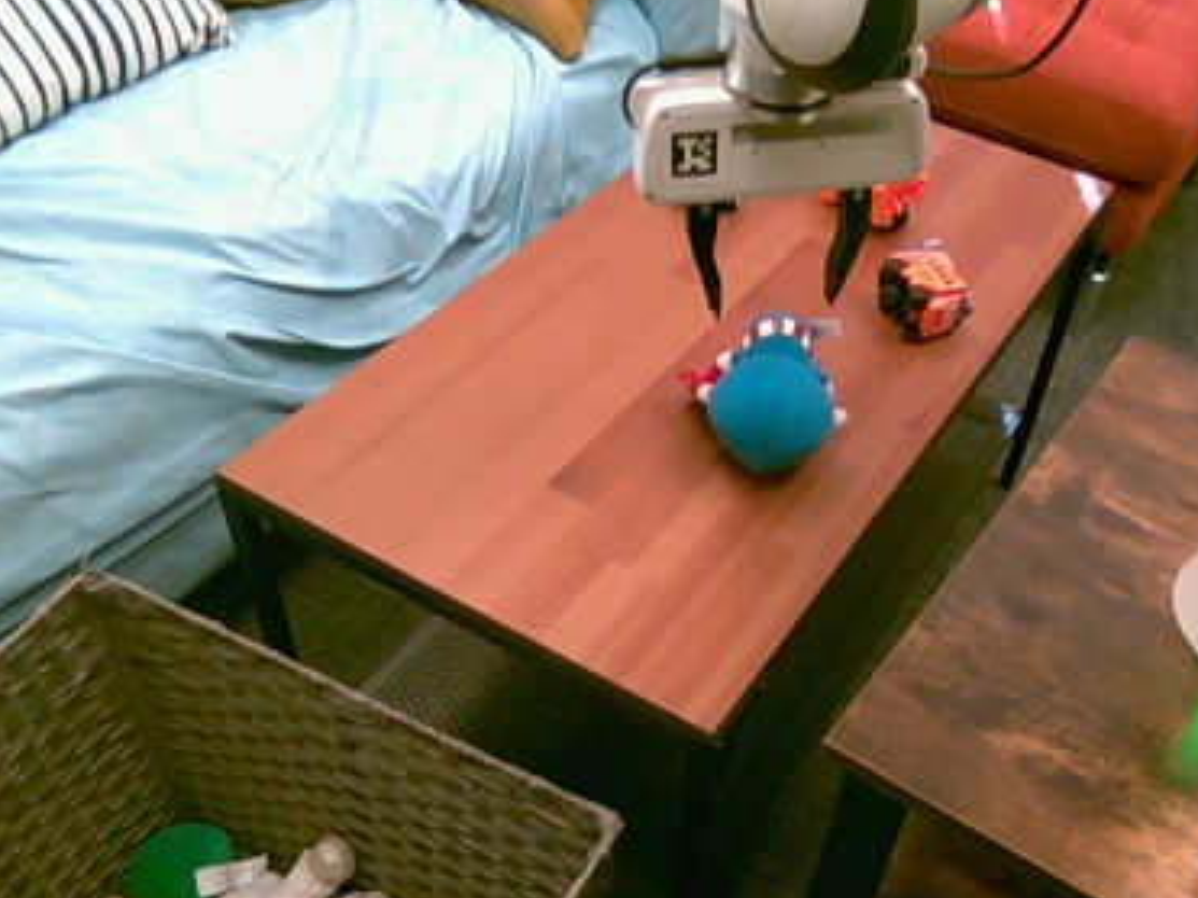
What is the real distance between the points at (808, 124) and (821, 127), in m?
0.009
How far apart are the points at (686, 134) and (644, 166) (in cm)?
3.4
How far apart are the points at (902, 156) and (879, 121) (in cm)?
3.1
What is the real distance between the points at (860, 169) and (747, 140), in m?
0.082
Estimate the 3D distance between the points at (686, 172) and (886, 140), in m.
0.136
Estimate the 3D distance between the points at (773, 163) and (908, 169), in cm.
9.6
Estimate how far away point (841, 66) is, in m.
0.649
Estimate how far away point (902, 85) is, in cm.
81.5
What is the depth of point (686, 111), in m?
0.806
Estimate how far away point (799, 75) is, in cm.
66.6
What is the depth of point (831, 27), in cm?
63.5
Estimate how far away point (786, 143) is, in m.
0.835
